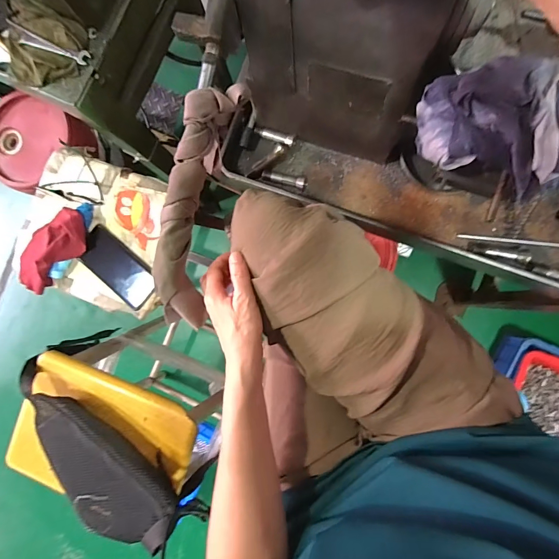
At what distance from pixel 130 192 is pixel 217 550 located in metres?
0.552

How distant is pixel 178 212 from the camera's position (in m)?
0.363

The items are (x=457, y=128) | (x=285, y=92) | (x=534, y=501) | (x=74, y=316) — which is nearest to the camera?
(x=534, y=501)

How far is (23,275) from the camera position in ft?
2.123

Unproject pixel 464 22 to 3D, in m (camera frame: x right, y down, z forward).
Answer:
(0.166, -0.231, 0.303)

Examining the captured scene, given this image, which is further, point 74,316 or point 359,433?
point 74,316

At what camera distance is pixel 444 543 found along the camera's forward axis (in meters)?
0.212

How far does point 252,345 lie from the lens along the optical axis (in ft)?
1.090

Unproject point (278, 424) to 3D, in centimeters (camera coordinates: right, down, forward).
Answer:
(-0.1, 16.9, 39.3)

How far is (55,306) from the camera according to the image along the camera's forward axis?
1.483 meters

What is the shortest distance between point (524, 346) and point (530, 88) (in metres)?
0.966

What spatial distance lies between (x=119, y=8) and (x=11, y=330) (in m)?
1.425

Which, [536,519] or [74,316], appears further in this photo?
[74,316]

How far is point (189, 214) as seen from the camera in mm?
370

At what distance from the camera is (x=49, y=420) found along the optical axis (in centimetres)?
55.2

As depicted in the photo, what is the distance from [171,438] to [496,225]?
619mm

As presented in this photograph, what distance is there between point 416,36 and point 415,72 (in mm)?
40

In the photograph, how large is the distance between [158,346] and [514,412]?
701 mm

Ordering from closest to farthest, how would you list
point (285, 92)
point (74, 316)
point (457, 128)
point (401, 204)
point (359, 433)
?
point (457, 128) < point (359, 433) < point (285, 92) < point (401, 204) < point (74, 316)

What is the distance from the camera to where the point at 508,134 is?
0.996 feet

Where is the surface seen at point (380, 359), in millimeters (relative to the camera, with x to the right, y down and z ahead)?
(98, 78, 329)

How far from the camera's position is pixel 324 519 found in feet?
0.976

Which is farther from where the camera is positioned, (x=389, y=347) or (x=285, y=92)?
(x=285, y=92)
